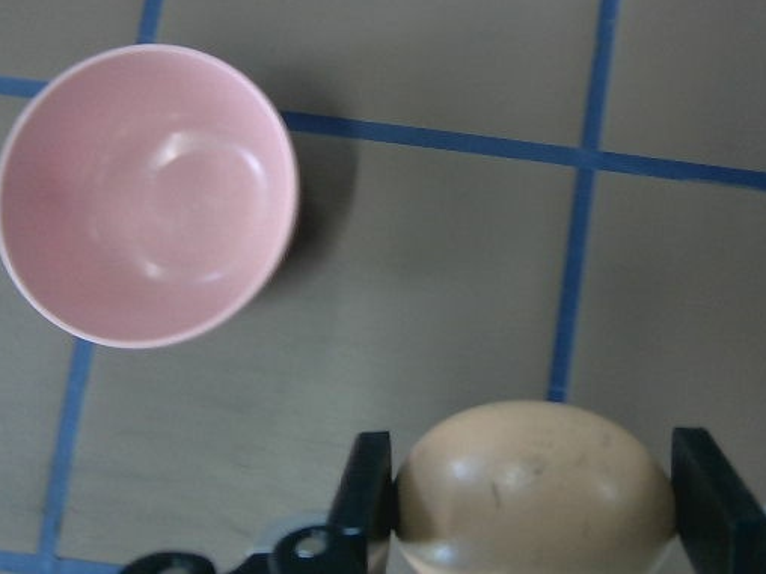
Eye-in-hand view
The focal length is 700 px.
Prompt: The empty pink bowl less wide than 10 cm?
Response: no

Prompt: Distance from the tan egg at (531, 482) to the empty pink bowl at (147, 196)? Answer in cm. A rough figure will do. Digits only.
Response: 30

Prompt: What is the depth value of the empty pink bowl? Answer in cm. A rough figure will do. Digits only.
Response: 37

